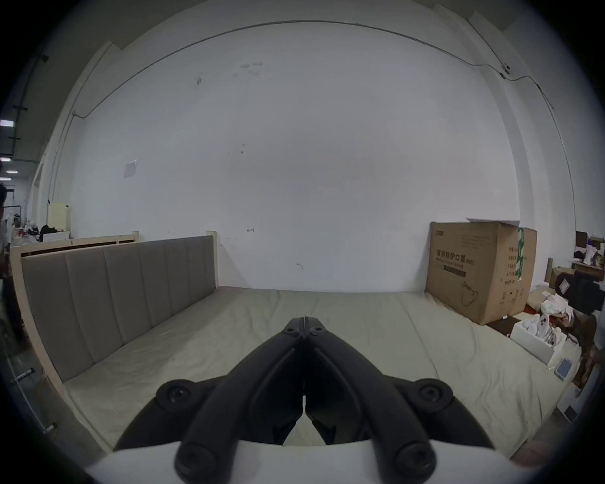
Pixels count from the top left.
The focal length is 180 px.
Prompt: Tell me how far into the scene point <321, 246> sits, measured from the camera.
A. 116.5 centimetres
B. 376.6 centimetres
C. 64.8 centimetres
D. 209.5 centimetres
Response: A

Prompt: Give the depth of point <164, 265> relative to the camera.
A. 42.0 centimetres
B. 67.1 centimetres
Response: B

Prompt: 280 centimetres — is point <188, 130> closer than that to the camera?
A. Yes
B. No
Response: A

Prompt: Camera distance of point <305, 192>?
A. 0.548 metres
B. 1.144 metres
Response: B

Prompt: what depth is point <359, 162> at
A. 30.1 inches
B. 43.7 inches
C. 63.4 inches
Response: B

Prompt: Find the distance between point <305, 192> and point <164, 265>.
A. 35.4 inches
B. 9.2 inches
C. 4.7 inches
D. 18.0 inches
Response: A

